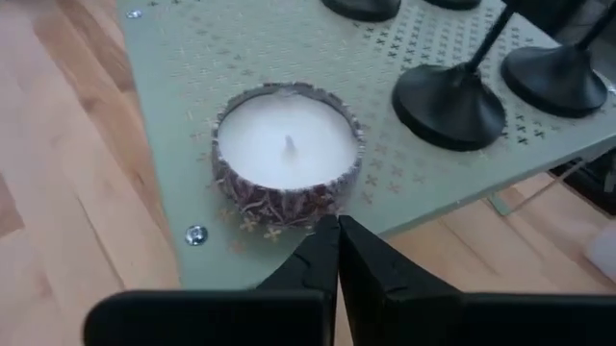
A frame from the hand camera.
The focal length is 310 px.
Prompt: Please estimate how far the spot at pixel <199, 140> lies from the spot at pixel <201, 203>. (Unit: cm) No need to be exact.
Response: 4

Prompt: What depth does the camera see the spot at pixel <475, 210> at (cm)? No need to be exact.
Response: 34

Prompt: Calculate the distance from the spot at pixel <223, 254> to the spot at pixel <216, 89>. (Unit: cm) No need to be exact.
Response: 10

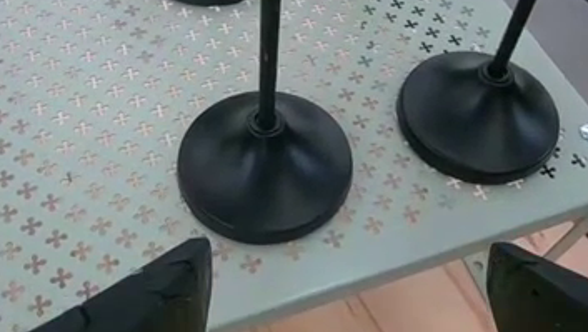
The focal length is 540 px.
Prompt: Please estimate how far the spot at pixel <292, 241> lies from the spot at pixel <513, 89>. (Unit: cm) No need to be exact.
Response: 11

Prompt: What depth does the camera see the spot at pixel <292, 241> at (cm)? No need to be exact.
Response: 20

Prompt: Calculate the distance from the spot at pixel <318, 139> to the spot at pixel <152, 164>. (Unit: cm) No need to be exact.
Response: 7

